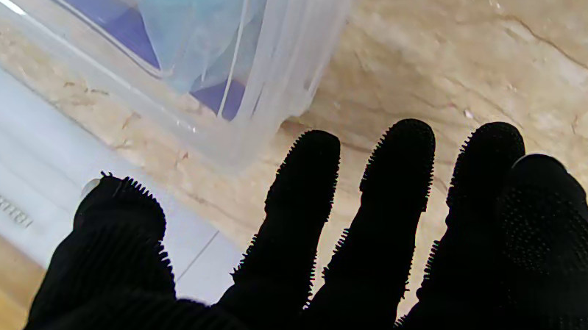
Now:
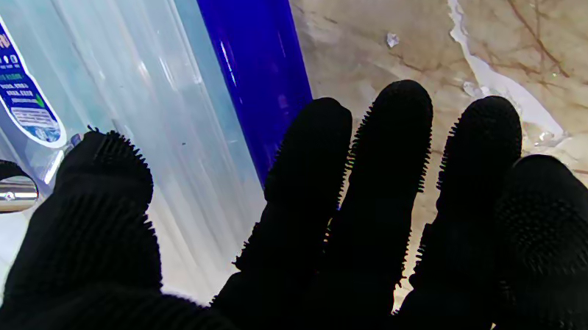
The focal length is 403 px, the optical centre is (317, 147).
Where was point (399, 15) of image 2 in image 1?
out of view
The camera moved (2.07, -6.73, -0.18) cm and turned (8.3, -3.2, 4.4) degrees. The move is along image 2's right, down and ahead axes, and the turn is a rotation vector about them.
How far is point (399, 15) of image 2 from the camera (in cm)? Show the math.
Match in image 1: out of view, so can't triangulate
Depth ~ 13.1 cm
